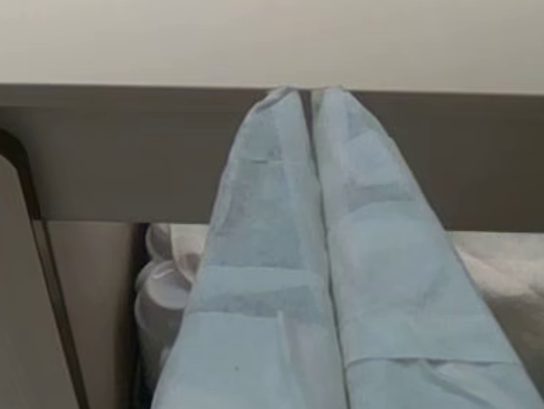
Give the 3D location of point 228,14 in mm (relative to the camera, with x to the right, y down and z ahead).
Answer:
(-23, -97, 463)

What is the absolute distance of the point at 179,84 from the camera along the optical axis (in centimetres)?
42.3

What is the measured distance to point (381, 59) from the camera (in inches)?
17.23

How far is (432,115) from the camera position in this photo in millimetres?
431

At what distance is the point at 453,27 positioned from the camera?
457mm

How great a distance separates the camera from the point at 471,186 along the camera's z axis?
0.47 metres

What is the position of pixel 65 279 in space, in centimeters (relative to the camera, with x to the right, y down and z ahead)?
(-12.9, 4.6, 56.1)

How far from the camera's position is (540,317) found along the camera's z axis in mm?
753

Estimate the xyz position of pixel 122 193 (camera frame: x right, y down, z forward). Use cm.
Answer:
(-8.0, -0.6, 48.3)

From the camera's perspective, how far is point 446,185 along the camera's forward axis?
46.8 cm

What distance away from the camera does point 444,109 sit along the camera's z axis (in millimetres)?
428

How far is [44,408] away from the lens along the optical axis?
623mm
